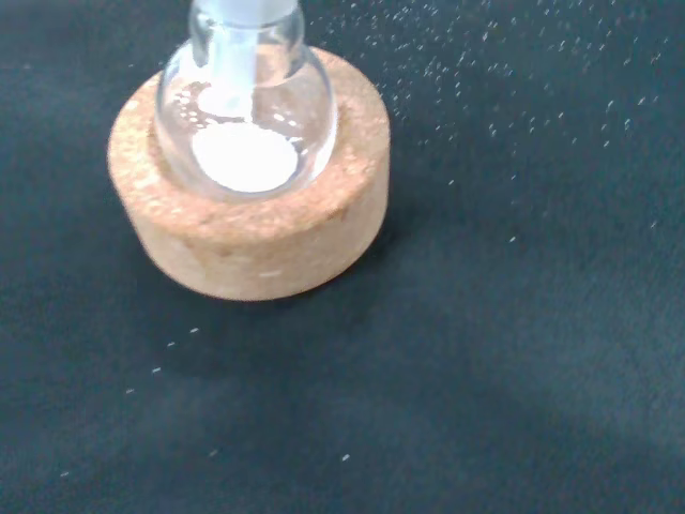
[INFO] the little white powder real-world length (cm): 2.6
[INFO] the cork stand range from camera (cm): 16.6
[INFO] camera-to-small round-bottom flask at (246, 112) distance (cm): 16.5
